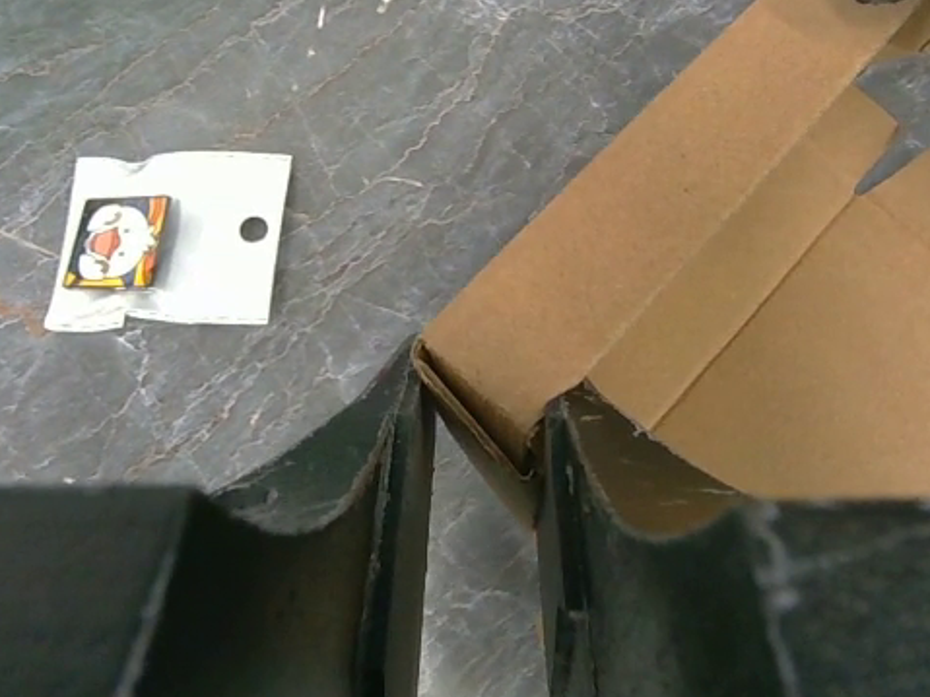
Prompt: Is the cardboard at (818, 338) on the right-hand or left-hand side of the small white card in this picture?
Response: right

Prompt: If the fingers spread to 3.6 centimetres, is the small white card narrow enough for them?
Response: no

